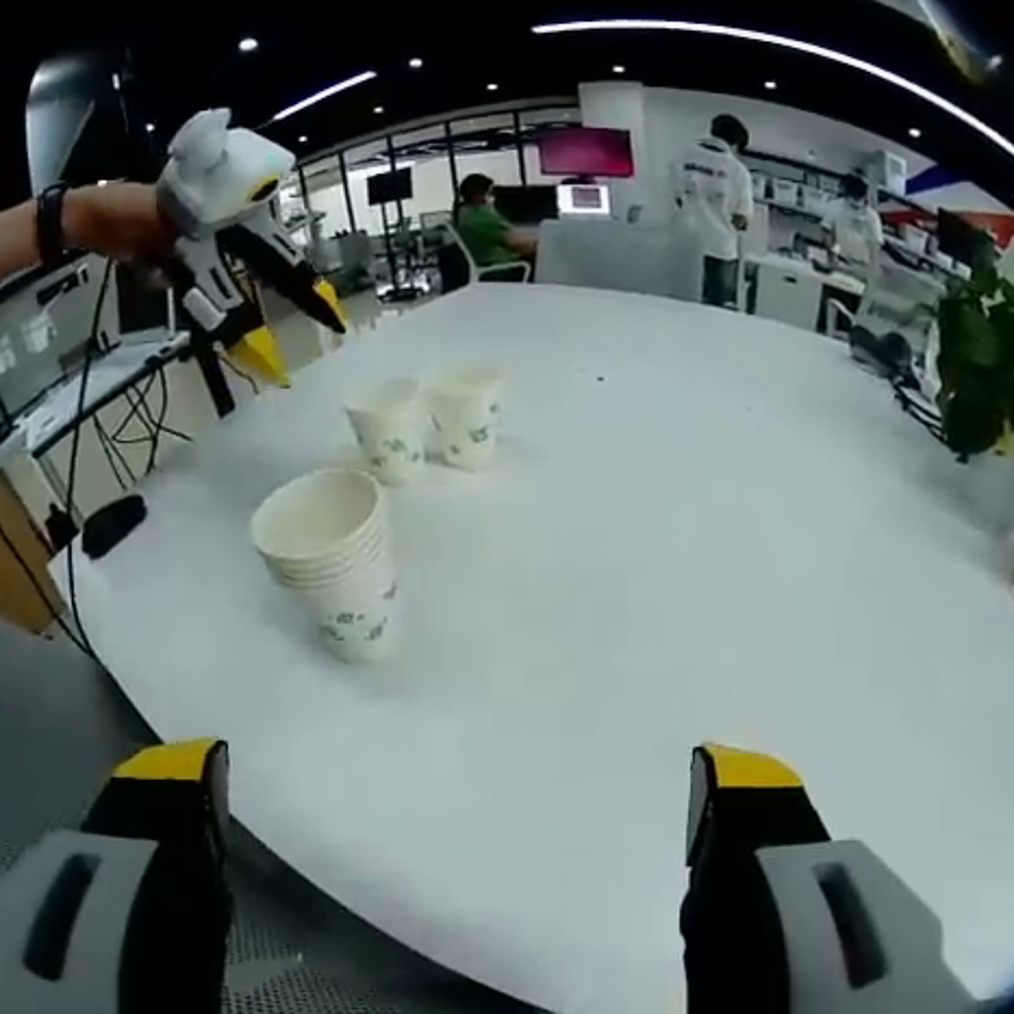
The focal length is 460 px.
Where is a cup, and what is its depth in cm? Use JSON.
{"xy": [465, 394], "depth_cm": 37.7}
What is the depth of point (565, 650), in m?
0.272
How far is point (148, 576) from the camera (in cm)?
37.3
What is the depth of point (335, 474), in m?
0.260
